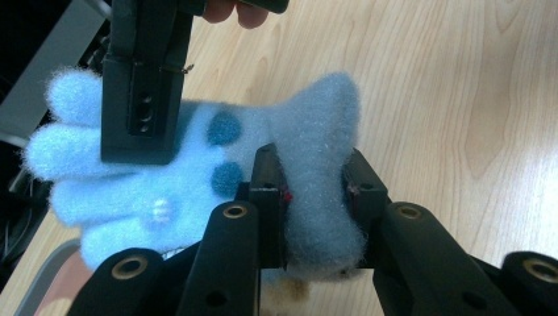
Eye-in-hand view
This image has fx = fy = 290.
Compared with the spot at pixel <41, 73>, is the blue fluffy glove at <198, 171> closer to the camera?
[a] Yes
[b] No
a
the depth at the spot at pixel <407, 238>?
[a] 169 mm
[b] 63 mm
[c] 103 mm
b
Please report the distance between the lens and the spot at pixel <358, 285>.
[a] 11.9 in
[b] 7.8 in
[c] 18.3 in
b
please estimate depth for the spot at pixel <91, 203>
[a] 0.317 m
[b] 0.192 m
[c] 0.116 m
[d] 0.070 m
c
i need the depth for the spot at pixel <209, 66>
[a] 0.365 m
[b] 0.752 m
a
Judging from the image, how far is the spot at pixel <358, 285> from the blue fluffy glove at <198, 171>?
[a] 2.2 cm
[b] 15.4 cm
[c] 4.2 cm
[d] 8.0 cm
b
